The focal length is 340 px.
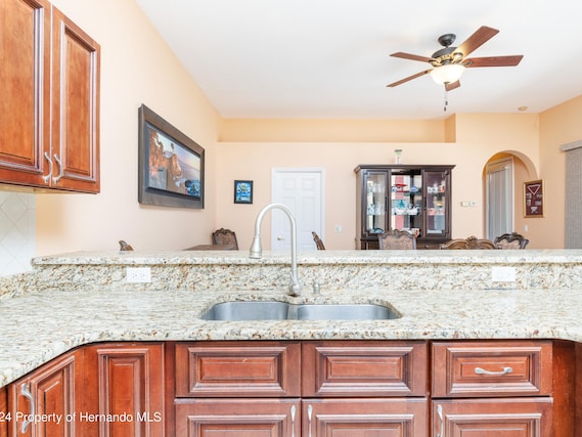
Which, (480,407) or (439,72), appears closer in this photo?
(480,407)

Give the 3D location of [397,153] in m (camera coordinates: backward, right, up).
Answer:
(-4.75, 1.52, 0.93)

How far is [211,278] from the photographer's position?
1.59m

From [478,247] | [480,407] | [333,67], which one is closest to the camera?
[480,407]

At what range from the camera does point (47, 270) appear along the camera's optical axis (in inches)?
61.0

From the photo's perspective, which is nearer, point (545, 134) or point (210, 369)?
point (210, 369)

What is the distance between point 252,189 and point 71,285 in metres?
3.63

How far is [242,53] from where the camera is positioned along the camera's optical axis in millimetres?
3253

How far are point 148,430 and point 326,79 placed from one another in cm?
363

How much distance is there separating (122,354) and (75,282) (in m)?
0.71

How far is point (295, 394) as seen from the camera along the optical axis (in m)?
1.03

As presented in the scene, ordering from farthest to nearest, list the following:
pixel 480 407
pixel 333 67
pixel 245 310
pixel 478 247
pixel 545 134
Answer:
1. pixel 545 134
2. pixel 333 67
3. pixel 478 247
4. pixel 245 310
5. pixel 480 407

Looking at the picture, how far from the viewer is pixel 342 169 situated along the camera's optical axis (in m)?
5.05

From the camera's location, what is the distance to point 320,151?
16.6 ft

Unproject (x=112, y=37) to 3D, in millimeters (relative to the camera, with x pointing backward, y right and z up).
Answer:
(-2165, -1127, 1142)

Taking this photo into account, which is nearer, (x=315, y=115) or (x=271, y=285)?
(x=271, y=285)

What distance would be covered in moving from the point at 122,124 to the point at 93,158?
1.02m

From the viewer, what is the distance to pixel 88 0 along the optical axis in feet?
6.33

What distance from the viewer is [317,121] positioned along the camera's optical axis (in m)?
5.27

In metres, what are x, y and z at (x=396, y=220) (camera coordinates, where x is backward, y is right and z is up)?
(-4.72, 1.49, -0.03)

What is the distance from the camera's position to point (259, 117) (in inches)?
206

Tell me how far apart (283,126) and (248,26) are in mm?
2523

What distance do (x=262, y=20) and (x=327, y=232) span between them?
3.09m
